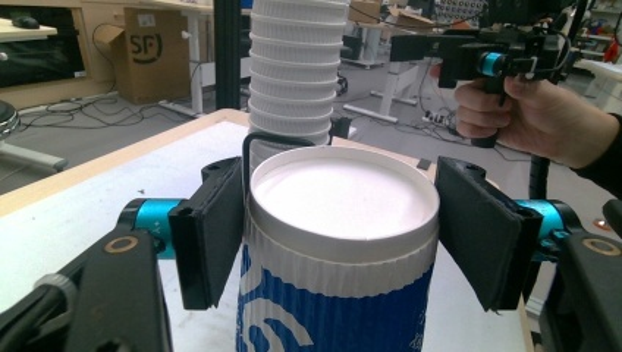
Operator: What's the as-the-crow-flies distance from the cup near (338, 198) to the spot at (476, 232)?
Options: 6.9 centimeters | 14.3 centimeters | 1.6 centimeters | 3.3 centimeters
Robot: 3.3 centimeters
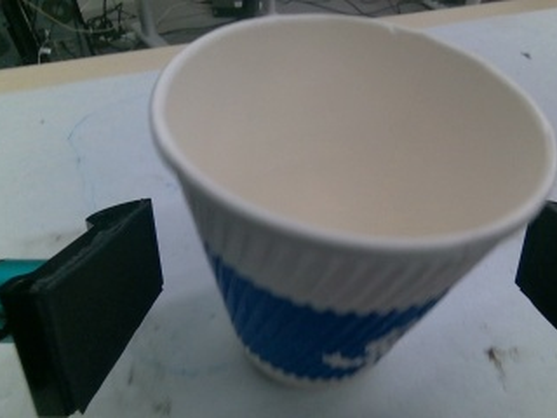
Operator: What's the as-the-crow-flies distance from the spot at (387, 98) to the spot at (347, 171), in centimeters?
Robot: 2.7 centimeters
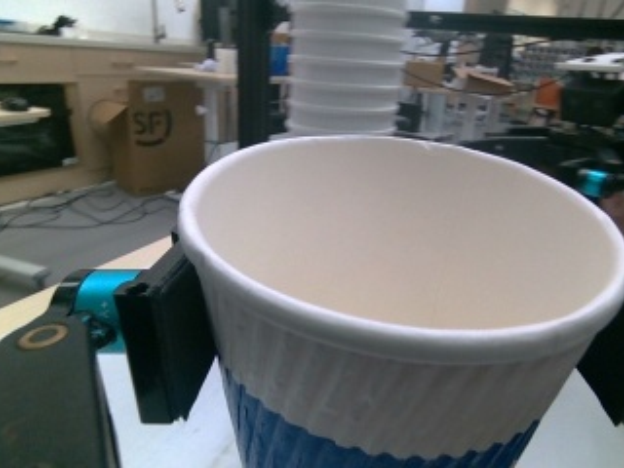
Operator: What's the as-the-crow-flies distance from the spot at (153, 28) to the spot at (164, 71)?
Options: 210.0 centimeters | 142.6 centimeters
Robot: 142.6 centimeters
